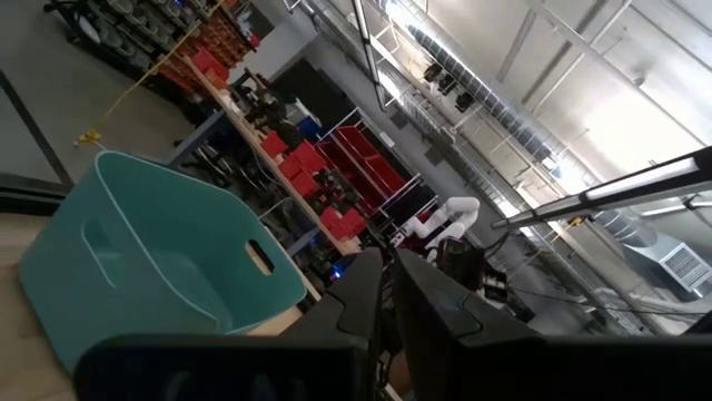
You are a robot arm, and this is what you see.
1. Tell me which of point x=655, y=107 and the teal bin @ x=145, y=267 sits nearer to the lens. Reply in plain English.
The teal bin @ x=145, y=267 sits closer.
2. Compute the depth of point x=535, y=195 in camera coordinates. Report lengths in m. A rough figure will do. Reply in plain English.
Around 4.0 m.
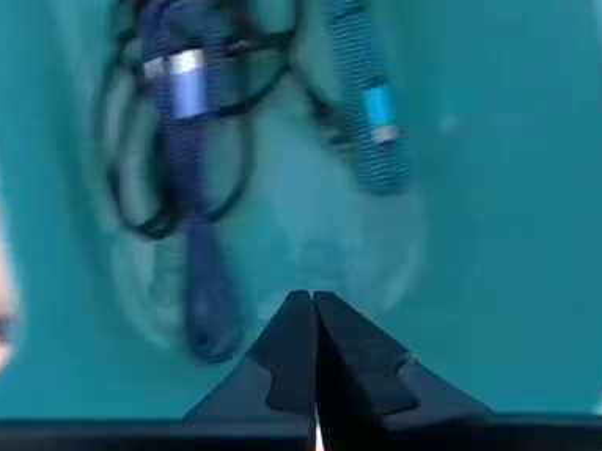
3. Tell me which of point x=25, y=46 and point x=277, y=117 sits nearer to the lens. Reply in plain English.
Point x=25, y=46 sits closer.
